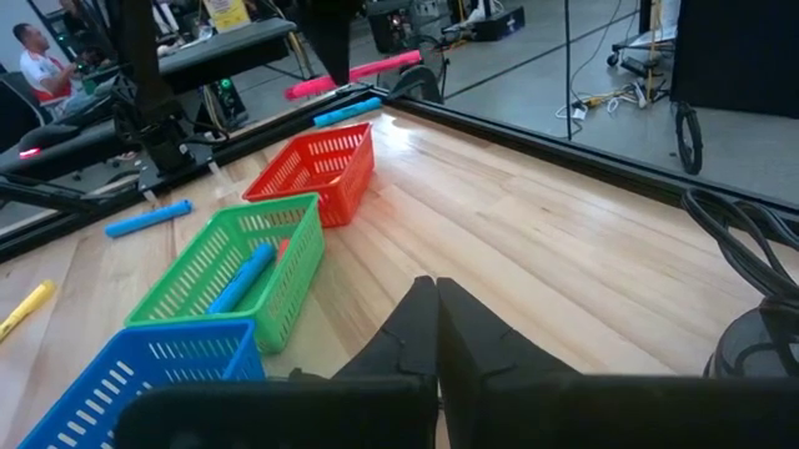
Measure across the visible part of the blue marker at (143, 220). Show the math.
Real span ≈ 12.2 cm
Endpoints: (106, 233), (191, 205)
Span in pixels = √((191 − 106)² + (233 − 205)²) = 89 px
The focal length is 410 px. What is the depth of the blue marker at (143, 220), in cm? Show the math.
Depth = focal length × real span ÷ span in pixels = 410 × 12.2 ÷ 89 = 56.2 cm
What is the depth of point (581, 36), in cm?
364.6
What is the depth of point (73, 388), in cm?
24.7
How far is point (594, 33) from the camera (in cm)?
367.8
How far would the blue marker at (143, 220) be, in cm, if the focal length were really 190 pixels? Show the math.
Depth = focal length × real span ÷ span in pixels = 190 × 12.2 ÷ 89 = 26.0 cm
